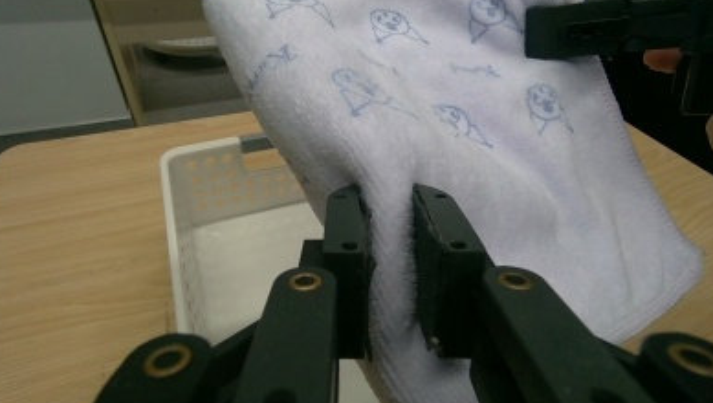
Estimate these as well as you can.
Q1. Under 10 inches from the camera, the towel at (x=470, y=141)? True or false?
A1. true

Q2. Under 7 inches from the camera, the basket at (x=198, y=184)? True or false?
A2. false

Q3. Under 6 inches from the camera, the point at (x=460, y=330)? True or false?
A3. true

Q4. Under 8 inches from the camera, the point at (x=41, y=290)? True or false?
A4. false

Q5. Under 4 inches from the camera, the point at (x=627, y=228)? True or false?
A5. false

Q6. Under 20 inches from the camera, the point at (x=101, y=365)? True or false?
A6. true

